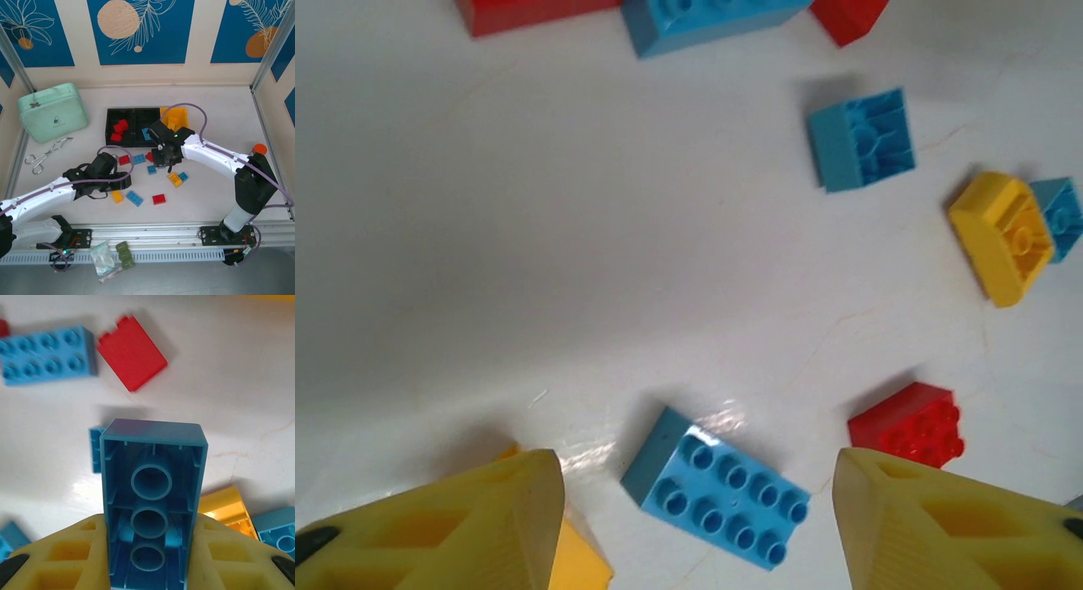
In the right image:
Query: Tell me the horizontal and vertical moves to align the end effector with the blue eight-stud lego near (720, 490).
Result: Right 0.8 cm, then down 5.8 cm.
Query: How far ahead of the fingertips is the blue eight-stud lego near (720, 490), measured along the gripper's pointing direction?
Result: 4.9 cm.
